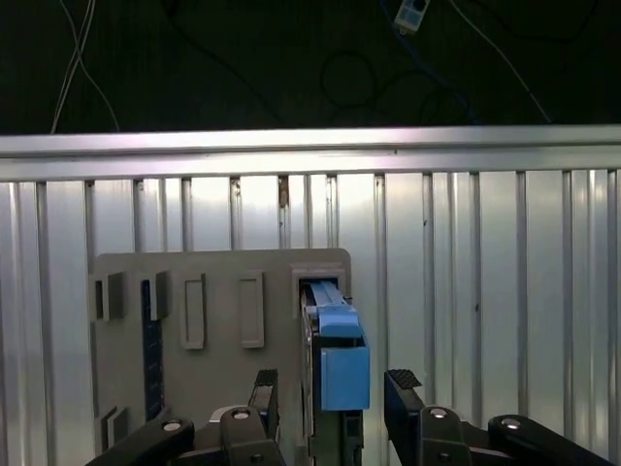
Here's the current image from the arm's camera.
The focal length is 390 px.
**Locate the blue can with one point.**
not visible

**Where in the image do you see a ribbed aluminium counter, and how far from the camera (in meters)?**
(466, 292), 0.322 metres

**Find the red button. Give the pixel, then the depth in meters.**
no red button in view

